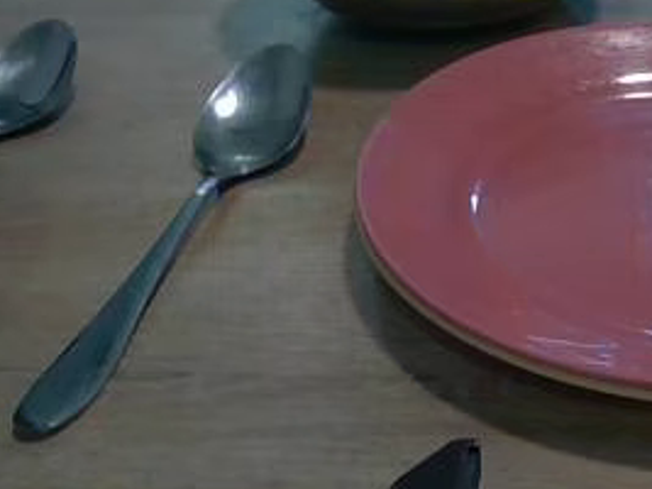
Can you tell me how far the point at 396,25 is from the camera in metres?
0.443

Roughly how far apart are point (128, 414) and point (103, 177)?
5.16 inches

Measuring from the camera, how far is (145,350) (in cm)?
28.4

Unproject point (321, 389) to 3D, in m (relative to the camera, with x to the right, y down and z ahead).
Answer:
(-0.001, 0.038, 0.263)

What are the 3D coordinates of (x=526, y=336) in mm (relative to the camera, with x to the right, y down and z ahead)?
(48, 22, 238)

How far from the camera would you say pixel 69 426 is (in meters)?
0.262

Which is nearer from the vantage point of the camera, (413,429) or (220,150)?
(413,429)

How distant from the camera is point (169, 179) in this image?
368mm

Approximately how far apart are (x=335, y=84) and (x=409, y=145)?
0.105 m

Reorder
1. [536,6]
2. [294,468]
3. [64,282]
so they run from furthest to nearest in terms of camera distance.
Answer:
[536,6] → [64,282] → [294,468]

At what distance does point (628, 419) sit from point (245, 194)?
6.50 inches

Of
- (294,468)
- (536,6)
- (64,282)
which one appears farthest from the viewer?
(536,6)

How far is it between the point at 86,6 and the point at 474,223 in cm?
28.7

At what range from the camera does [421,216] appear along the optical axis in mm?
289

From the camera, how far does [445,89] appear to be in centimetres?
35.3

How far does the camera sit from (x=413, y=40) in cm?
44.8

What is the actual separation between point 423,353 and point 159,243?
9.6 centimetres

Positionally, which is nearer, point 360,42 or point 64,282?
point 64,282

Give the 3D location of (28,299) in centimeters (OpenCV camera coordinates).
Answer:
(-8.5, 1.7, 31.1)

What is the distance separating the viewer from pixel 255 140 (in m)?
0.368

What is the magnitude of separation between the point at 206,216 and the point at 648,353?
0.166m

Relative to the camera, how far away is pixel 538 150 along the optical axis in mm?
329
